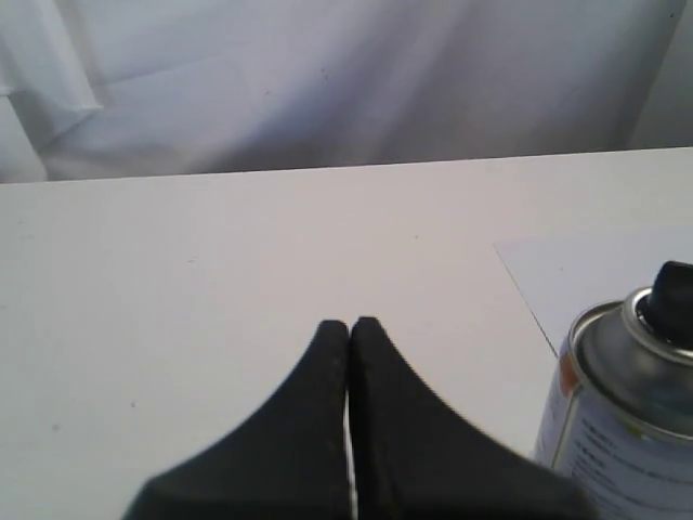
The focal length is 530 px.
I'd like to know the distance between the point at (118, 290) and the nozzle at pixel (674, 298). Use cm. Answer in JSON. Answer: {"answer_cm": 37.0}
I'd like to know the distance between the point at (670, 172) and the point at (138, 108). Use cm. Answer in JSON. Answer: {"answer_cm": 60.6}
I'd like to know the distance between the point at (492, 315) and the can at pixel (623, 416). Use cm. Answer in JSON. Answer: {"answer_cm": 22.4}
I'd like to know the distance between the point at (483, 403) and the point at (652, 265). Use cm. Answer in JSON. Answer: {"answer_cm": 20.3}
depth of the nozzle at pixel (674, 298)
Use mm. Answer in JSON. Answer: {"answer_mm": 148}
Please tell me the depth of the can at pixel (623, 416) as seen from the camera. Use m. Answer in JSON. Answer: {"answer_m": 0.154}
